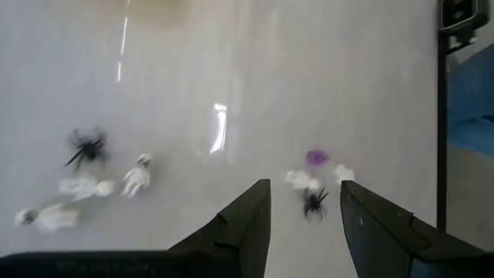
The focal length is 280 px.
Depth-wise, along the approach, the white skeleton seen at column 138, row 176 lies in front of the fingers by 11 centimetres.
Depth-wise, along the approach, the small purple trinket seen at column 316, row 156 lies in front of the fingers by 17 centimetres.
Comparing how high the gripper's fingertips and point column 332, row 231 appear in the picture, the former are higher.
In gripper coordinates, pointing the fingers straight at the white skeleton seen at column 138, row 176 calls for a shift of 13 centimetres left and 5 centimetres down.
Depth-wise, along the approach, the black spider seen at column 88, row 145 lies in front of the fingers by 11 centimetres.
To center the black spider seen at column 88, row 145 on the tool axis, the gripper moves 16 centimetres left and 2 centimetres down.
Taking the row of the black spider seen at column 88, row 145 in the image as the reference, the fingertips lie below it.
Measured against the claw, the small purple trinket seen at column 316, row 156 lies right.
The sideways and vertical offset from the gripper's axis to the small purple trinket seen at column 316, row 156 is 3 centimetres right and 6 centimetres down.
